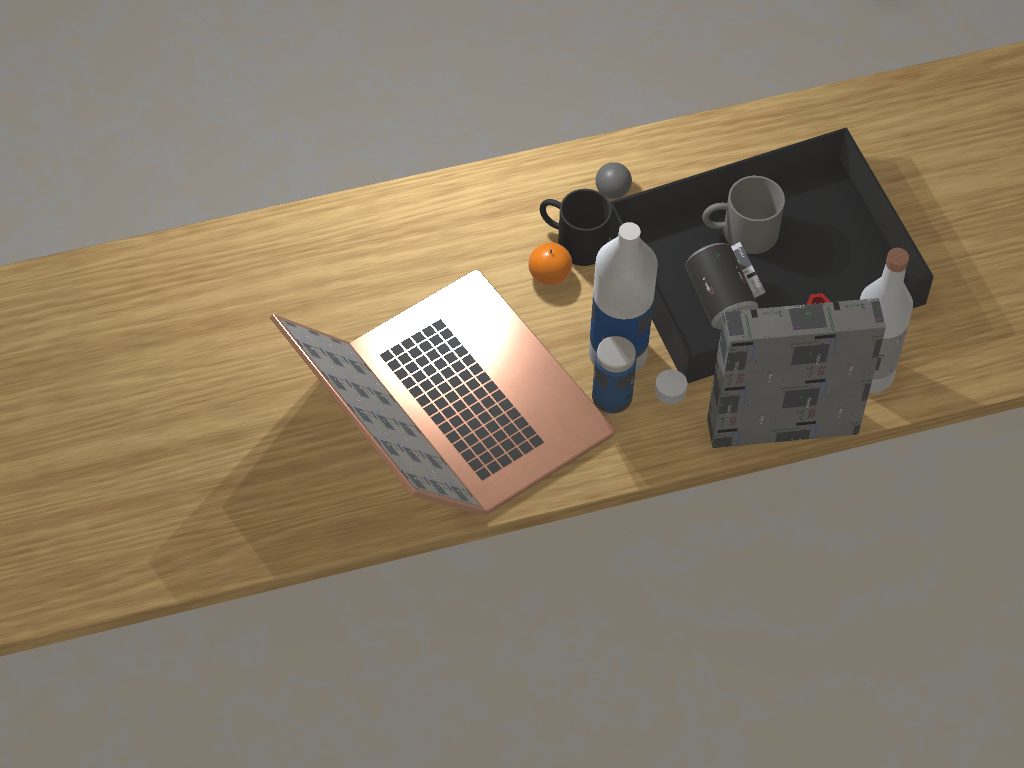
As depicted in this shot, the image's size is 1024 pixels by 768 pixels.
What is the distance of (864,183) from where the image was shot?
3.893 metres

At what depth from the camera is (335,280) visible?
382.7cm

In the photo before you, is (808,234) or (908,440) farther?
(908,440)

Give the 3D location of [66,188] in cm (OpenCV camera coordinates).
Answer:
(-83.8, -36.8, 473.4)

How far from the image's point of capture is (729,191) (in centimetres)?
381.6

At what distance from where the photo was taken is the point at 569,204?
12.548ft

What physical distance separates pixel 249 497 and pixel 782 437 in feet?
2.557

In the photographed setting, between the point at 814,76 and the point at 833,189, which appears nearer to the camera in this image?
the point at 833,189

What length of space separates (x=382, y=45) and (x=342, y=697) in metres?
1.397

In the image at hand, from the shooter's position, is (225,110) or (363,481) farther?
(225,110)

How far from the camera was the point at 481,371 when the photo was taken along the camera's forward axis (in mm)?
3730

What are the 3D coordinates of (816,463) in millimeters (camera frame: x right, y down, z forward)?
(537, 140, 4443)

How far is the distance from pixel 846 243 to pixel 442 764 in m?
1.080

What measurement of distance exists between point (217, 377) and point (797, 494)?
1174mm

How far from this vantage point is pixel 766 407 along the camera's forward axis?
3598 millimetres

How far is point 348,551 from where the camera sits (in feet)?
11.746

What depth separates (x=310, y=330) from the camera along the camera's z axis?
3641 mm
